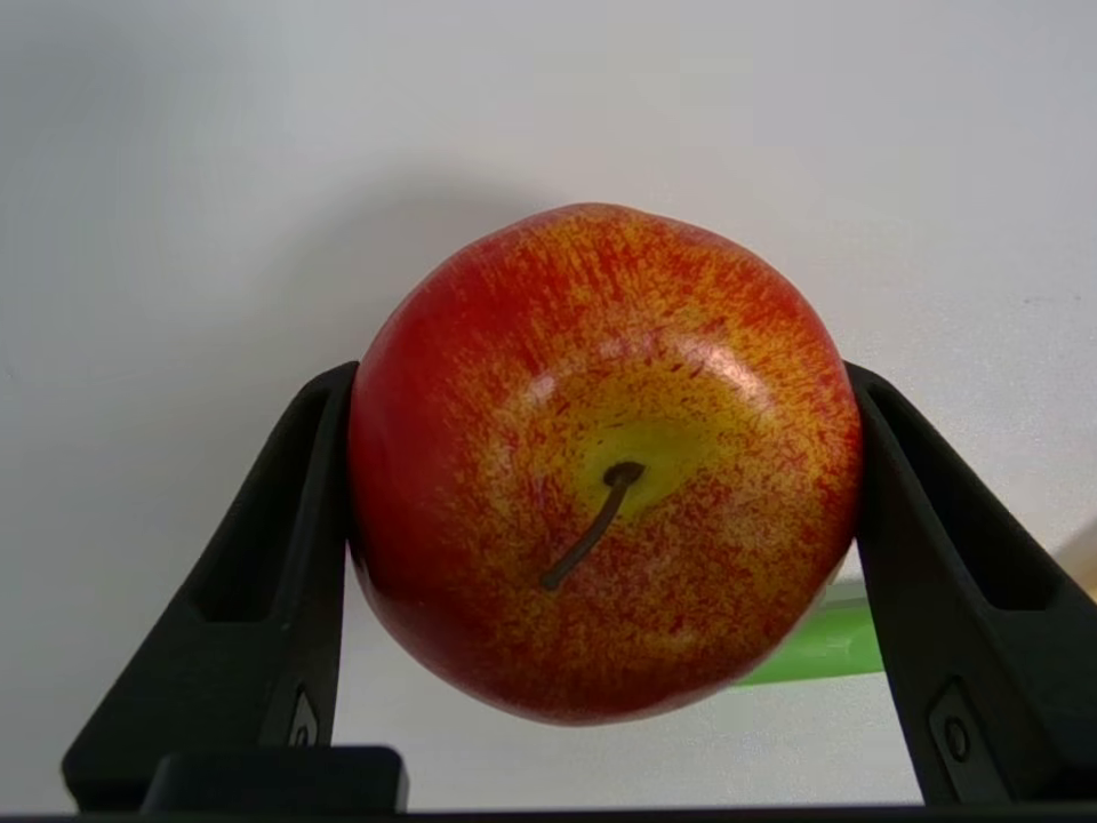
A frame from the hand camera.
Verify: width of the apple seen at (607,441) > 200 millimetres? Return JSON. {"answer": false}
depth of the apple seen at (607,441)
(Unit: mm) Return JSON. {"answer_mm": 87}
